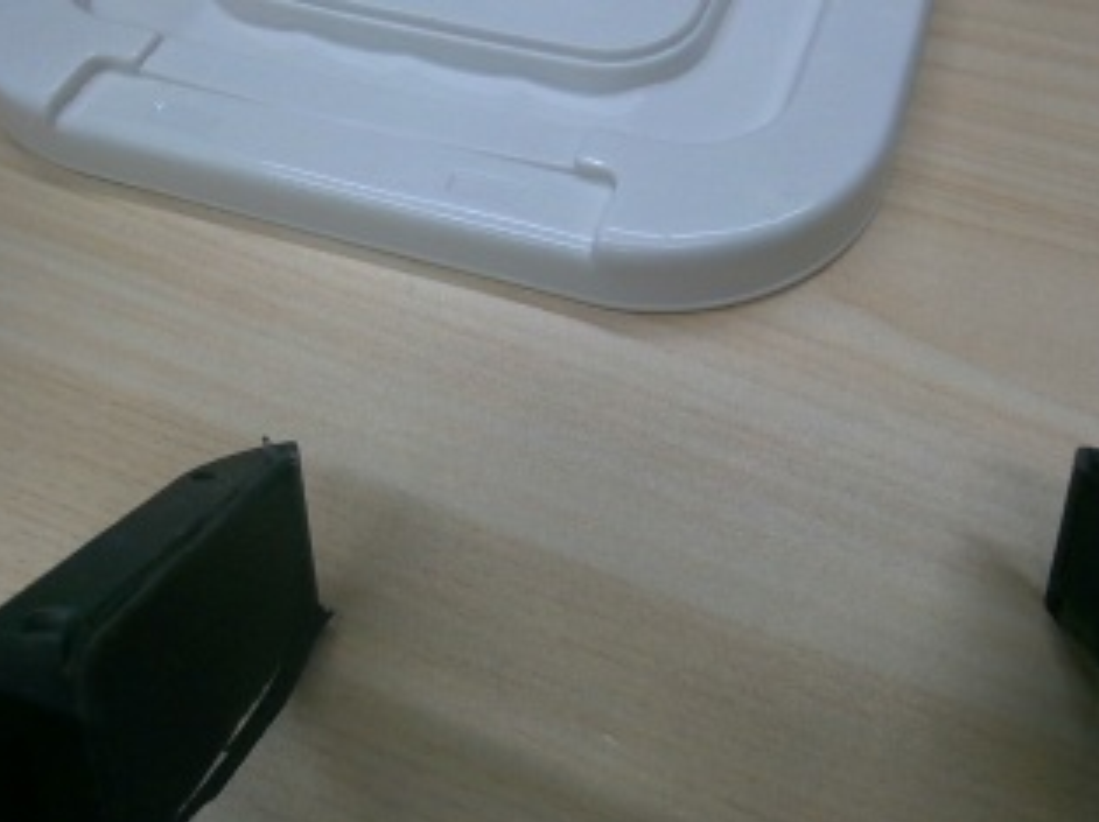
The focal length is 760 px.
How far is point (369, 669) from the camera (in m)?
0.094
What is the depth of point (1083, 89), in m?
0.139
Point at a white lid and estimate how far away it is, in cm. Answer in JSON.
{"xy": [621, 152], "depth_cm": 11.6}
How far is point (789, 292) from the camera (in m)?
0.119
